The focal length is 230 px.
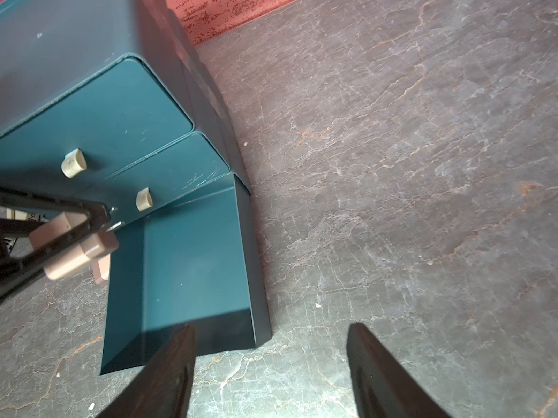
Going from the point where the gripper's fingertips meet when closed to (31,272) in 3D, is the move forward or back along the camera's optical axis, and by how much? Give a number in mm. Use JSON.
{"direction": "forward", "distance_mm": 38}

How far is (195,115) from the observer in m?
0.205

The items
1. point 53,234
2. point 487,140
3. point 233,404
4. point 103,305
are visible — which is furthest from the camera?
point 103,305

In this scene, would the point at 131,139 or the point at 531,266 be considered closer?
the point at 131,139

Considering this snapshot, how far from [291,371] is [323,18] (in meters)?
0.518

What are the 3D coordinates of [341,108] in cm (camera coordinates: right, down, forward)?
(9.2, -14.0, 35.3)

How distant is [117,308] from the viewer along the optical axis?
289 millimetres

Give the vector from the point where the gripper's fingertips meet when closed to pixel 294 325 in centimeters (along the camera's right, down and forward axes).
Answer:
(2.1, 7.6, 17.8)

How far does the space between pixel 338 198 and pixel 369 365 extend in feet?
0.801

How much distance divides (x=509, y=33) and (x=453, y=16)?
75mm

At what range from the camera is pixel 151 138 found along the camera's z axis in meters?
0.194

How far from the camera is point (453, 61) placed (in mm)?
331

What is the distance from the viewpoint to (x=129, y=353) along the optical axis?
0.284 meters

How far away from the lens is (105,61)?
14.3 centimetres

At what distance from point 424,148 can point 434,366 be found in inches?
8.81

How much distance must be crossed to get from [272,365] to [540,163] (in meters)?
0.357

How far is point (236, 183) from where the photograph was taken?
0.288 m

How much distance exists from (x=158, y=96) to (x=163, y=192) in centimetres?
11.1

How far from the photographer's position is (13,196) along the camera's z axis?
136 mm

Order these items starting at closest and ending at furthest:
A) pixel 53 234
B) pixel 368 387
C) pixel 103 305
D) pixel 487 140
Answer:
pixel 368 387 < pixel 53 234 < pixel 487 140 < pixel 103 305

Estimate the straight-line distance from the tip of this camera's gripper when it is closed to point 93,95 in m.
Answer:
0.181

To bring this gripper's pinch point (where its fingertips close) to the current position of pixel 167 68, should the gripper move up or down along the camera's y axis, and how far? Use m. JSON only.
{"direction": "up", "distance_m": 0.154}

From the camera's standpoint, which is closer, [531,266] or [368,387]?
[368,387]

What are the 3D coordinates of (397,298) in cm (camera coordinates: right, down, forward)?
(12.5, 8.9, 25.8)

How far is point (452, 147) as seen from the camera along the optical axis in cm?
29.5

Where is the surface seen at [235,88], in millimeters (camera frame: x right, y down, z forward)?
(-81, -208, 426)

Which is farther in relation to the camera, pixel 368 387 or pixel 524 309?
pixel 524 309
